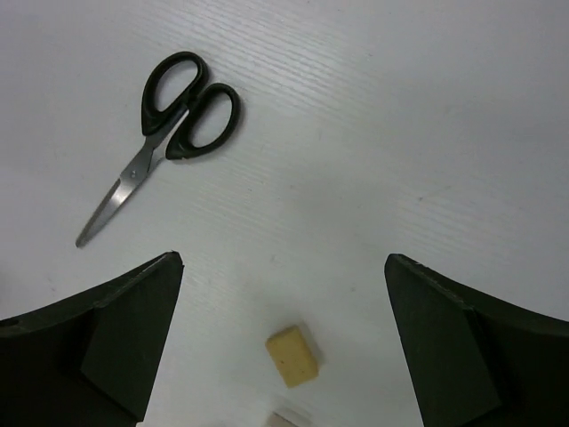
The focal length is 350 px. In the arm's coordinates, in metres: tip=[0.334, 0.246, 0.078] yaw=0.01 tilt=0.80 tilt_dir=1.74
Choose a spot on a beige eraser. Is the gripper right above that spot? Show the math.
Beige eraser: pixel (295, 362)
Where the gripper would land: (302, 237)
Gap right in the image ≈ -0.003 m
Gap up in the image ≈ -0.077 m
Image right, in the arm's axes = (cos(yaw), sin(yaw)) = (cos(0.01), sin(0.01)) = (1.000, 0.010)
Image up, in the arm's axes = (-sin(yaw), cos(yaw)) = (-0.010, 1.000)
Move = gap right · image right + gap up · image up = -0.003 · (1.000, 0.010) + (-0.077) · (-0.010, 1.000) = (-0.002, -0.077) m
Goal = tip + move = (0.334, 0.246) + (-0.002, -0.077) = (0.332, 0.169) m
Length of the move = √((-0.002)² + (-0.077)²) = 0.077 m
Lined up (within 0.02 m)? 0.077 ≥ 0.02, so no
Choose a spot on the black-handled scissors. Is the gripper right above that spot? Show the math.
Black-handled scissors: pixel (180, 116)
Where the gripper would land: (302, 237)
Gap right in the image ≈ -0.075 m
Gap up in the image ≈ 0.078 m
Image right, in the arm's axes = (cos(yaw), sin(yaw)) = (cos(0.01), sin(0.01)) = (1.000, 0.010)
Image up, in the arm's axes = (-sin(yaw), cos(yaw)) = (-0.010, 1.000)
Move = gap right · image right + gap up · image up = -0.075 · (1.000, 0.010) + 0.078 · (-0.010, 1.000) = (-0.076, 0.077) m
Goal = tip + move = (0.334, 0.246) + (-0.076, 0.077) = (0.258, 0.323) m
Length of the move = √((-0.076)² + 0.077²) = 0.108 m
Lined up (within 0.02 m)? 0.108 ≥ 0.02, so no
